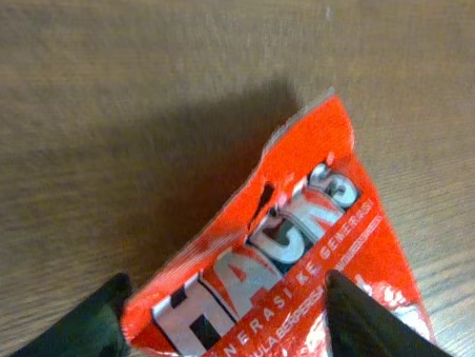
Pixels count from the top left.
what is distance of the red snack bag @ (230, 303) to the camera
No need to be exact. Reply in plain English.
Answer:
From the lens, the red snack bag @ (230, 303) is about 10 centimeters away.
